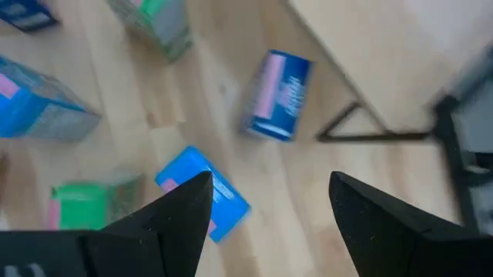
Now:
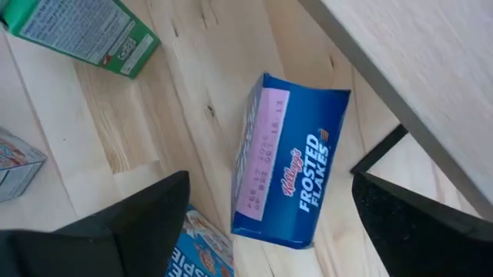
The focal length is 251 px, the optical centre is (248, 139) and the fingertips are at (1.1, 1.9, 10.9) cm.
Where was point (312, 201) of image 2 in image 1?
[292, 110]
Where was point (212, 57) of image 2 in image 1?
[225, 55]
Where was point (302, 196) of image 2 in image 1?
[288, 106]
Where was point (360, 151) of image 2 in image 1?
[321, 122]
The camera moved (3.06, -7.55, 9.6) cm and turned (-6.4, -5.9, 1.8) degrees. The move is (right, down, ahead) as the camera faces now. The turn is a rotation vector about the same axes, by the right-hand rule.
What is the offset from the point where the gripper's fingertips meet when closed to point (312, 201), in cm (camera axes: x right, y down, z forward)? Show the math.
Match in image 1: (292, 110)
Lens distortion: small
Without the rotation = (292, 110) rotated by (6.4, 5.9, -1.8) degrees = (319, 78)
Shift in y = 78 - 201 = -123 px
Pixels from centre = 78 - 139 = -61 px
Depth = (focal length * move down - pixels from centre * move ahead) / shift = (251 * (-7.55) - (-61) * 9.6) / (-123) = (-1895.05 - (-585.6)) / (-123) = -1309.45 / (-123) = 10.6 cm
Right of the camera = (x - centre x) * depth / focal length = (312 - 248) * 10.6 / 251 = 2.7 cm
Down from the camera = (y - centre y) * depth / focal length = (201 - 139) * 10.6 / 251 = 2.6 cm
From the fingertips = (right, down, depth) - fingertips = (2.7, 2.6, 10.6) - (1.1, 1.9, 10.9) = (1.6, 0.7, -0.3) cm
Between the fingers? yes
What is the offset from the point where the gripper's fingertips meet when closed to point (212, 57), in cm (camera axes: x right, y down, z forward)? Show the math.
Match in image 1: (225, 55)
Lens distortion: small
Without the rotation = (225, 55) rotated by (6.4, 5.9, -1.8) degrees = (247, 23)
Shift in x = 247 - 212 = 35 px
Pixels from centre = 247 - 248 = -1 px
Depth = (focal length * move right - pixels from centre * move ahead) / shift = (251 * 3.06 - (-1) * 9.6) / 35 = (768.06 - (-9.6)) / 35 = 777.66 / 35 = 22.2 cm
Right of the camera = (x - centre x) * depth / focal length = (212 - 248) * 22.2 / 251 = -3.2 cm
Down from the camera = (y - centre y) * depth / focal length = (57 - 139) * 22.2 / 251 = -7.3 cm
From the fingertips = (right, down, depth) - fingertips = (-3.2, -7.3, 22.2) - (1.1, 1.9, 10.9) = (-4.3, -9.2, 11.3) cm
Between the fingers? no
